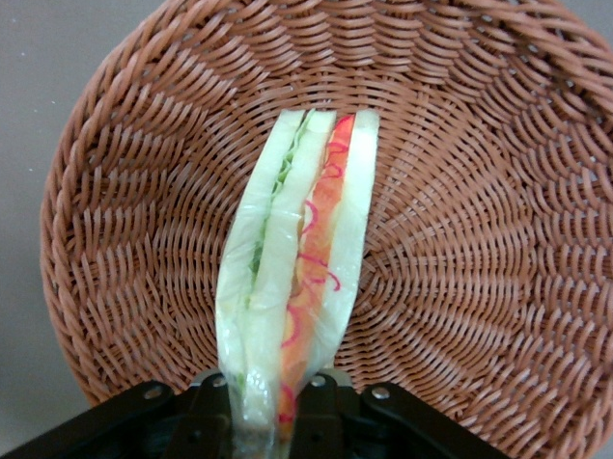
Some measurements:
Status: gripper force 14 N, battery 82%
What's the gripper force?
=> 14 N
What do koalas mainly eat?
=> Eucalyptus leaves
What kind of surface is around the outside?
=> A plain grey surface
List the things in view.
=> Wrapped sandwich, wicker basket, black gripper
I'm wondering how far the basket at column 459, row 238 is from the spot at pixel column 590, row 123. [meters] Just the number.
=> 0.077
Find the depth of the basket at column 459, row 238. [meters] Just the number.
=> 0.204
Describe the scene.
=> A round, brown wicker basket sits on a grey surface, seen from above. A sandwich in clear wrapping, with green and orange-red fillings, is over the basket. The black jaws of a gripper are at the bottom edge, by the lower end of the sandwich.
In this picture, how far from the camera is the sandwich at column 295, row 278 (meters)? Just the number.
=> 0.138
